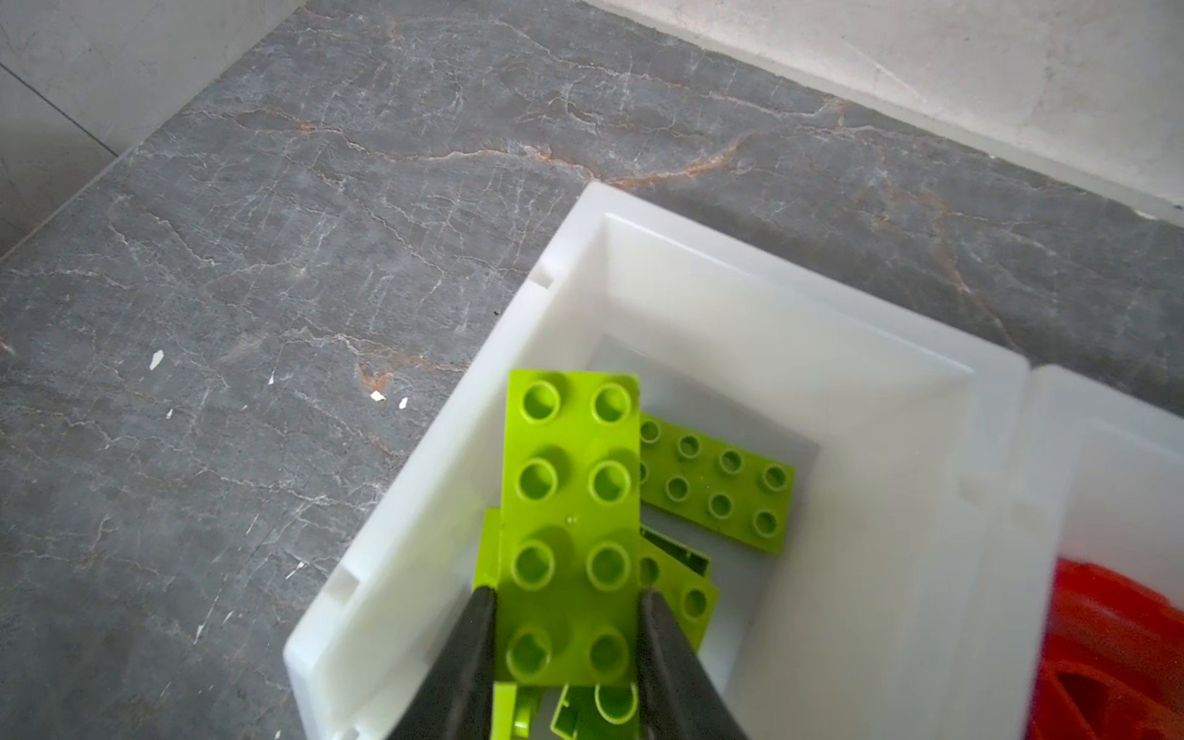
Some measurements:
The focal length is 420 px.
distant one of the green brick near (565,633), the white container near (935,417): white container
true width of the green brick near (565,633) (cm): 2.9
